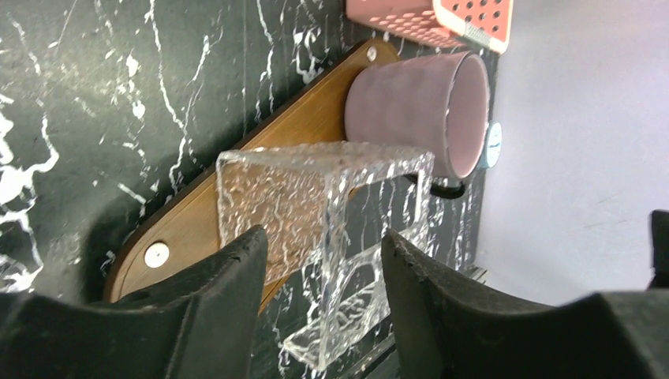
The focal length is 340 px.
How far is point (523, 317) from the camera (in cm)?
4.3
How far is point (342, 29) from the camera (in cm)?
29.2
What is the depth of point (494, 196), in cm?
75.6
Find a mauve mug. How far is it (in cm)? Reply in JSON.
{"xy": [416, 100], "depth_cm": 22.1}
